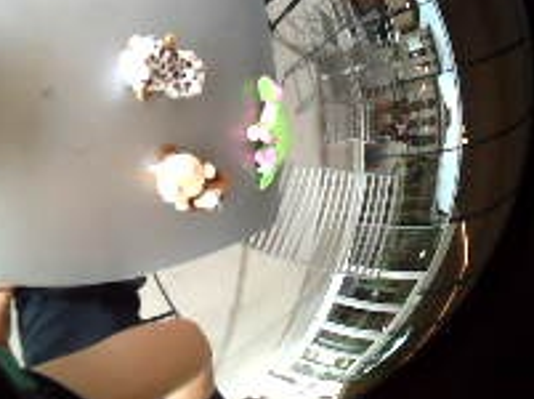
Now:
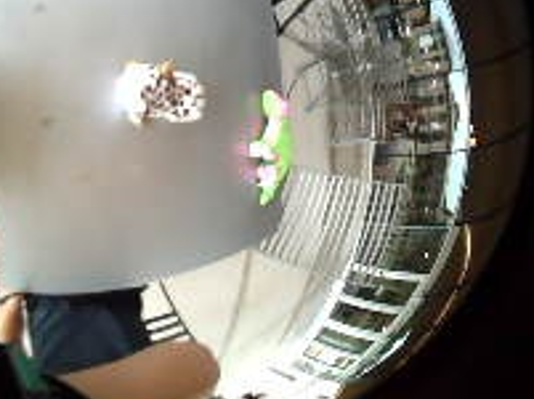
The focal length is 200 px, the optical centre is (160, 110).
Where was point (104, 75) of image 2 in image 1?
[105, 52]
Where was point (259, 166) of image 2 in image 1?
[257, 150]
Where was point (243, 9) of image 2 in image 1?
[237, 0]
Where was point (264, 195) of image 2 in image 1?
[263, 180]
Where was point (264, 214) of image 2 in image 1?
[263, 201]
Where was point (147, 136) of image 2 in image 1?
[147, 113]
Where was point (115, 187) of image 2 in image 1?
[114, 165]
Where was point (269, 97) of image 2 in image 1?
[265, 82]
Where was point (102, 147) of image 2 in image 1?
[101, 122]
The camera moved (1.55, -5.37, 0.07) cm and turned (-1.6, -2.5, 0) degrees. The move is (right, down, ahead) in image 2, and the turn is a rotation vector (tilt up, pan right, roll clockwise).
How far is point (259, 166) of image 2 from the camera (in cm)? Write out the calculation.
Match in image 1: (257, 150)
Lens distortion: too large to triangulate
Estimated depth ~ 49.8 cm
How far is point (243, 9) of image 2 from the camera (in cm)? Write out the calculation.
Match in image 1: (237, 0)
Lens distortion: too large to triangulate
Estimated depth ~ 49.1 cm
